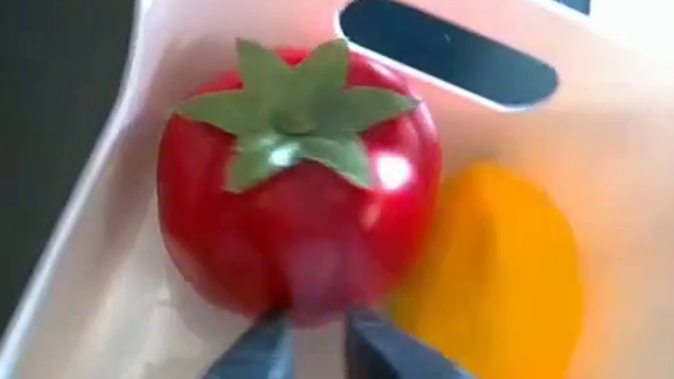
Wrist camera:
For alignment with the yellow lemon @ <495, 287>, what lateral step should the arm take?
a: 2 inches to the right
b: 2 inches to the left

a

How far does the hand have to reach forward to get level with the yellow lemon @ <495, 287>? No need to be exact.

1 inch.

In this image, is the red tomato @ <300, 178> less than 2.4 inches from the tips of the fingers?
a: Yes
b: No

a

